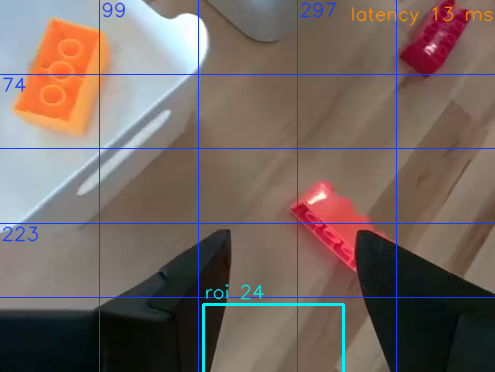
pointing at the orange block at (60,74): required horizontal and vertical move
136 mm left, 52 mm up
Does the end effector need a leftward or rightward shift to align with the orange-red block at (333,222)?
right
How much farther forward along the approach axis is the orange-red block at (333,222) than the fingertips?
90 mm
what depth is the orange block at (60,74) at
199 mm
